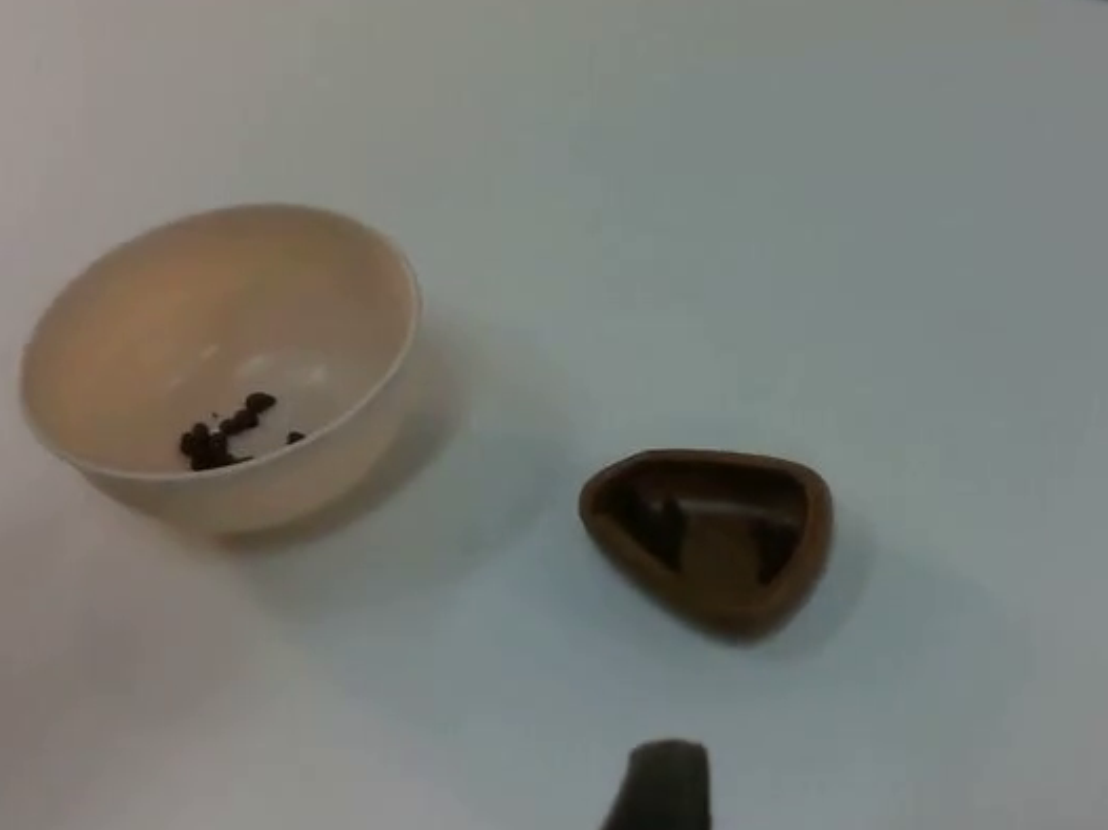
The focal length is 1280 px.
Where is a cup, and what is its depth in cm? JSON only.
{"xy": [713, 599], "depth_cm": 44.3}
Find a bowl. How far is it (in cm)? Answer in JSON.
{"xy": [207, 317], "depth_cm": 53.5}
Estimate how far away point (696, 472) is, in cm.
48.1
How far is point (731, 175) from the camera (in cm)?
63.0
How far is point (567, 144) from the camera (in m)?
0.655
